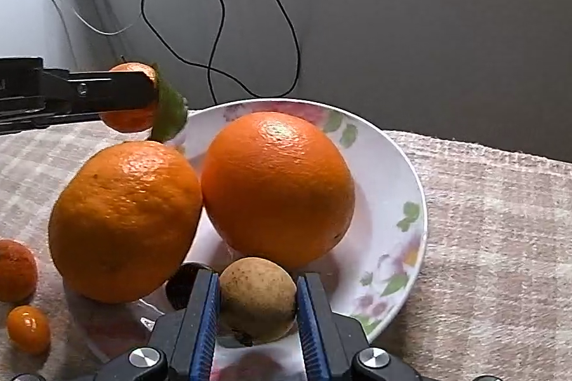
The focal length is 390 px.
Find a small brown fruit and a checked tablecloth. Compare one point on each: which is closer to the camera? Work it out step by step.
Small brown fruit: pixel (258, 298), depth ≈ 11.5 cm
Checked tablecloth: pixel (569, 292), depth ≈ 14.0 cm
Comparison: 11.5 < 14.0
Answer: small brown fruit
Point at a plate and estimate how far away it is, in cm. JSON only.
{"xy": [410, 190], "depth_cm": 16.9}
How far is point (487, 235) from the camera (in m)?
0.176
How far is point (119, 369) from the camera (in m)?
0.072
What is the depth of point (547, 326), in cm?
13.3
